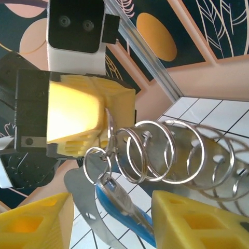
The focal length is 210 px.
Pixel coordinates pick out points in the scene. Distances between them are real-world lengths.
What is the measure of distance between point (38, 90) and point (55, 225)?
0.117 m

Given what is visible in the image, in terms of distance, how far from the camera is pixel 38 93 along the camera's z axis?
15.5cm

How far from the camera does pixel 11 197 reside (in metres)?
0.702

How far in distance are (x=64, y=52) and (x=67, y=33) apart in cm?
1.5

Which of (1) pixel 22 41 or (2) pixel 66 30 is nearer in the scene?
(2) pixel 66 30

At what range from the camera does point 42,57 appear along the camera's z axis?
66.5 centimetres

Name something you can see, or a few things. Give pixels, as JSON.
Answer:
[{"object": "small split ring", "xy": [97, 165]}, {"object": "keys", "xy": [124, 194]}, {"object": "end wire ring", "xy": [121, 150]}]

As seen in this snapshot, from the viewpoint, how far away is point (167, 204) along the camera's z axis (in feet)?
0.252

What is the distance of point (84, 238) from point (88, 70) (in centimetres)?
49.3

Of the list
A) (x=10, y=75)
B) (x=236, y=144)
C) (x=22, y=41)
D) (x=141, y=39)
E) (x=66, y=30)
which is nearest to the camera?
(x=66, y=30)

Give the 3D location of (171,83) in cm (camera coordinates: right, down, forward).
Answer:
(17.7, -15.5, 79.7)

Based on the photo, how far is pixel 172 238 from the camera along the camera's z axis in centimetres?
6.6

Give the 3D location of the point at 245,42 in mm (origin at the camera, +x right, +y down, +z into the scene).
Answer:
(243, -166, 434)

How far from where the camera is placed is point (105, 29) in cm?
16.7

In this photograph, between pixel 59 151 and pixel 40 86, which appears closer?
pixel 59 151

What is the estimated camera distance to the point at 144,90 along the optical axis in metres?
0.798

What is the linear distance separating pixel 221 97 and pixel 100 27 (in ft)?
1.846

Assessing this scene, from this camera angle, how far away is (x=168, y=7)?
52.2 centimetres
